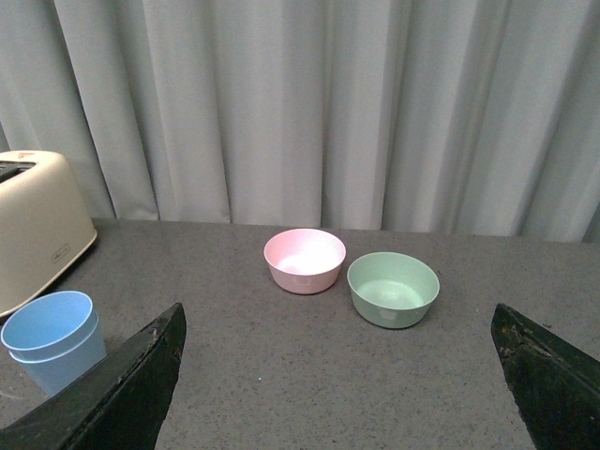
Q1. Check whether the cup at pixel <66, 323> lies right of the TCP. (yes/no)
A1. no

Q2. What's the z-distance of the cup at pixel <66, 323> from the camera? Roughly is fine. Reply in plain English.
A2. From the lens, the cup at pixel <66, 323> is about 16 inches away.

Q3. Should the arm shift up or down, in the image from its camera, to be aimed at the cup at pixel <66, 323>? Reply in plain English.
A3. The gripper, to aim squarely at the cup at pixel <66, 323>, must move in the image down.

